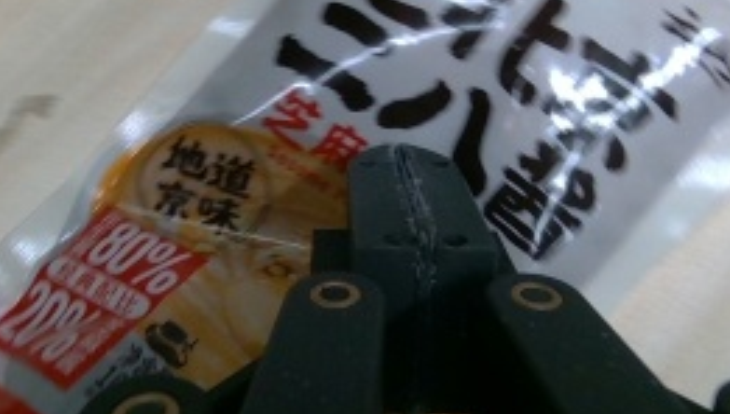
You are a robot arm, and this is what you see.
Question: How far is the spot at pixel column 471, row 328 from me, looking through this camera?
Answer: 79 mm.

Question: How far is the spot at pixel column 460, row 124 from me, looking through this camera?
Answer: 94 mm.

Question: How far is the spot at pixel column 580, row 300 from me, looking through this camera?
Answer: 72 mm.

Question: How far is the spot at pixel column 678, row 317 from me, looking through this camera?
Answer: 116 mm.

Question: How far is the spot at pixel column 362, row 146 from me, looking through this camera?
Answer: 94 mm.

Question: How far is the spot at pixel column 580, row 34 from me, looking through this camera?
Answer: 95 mm.

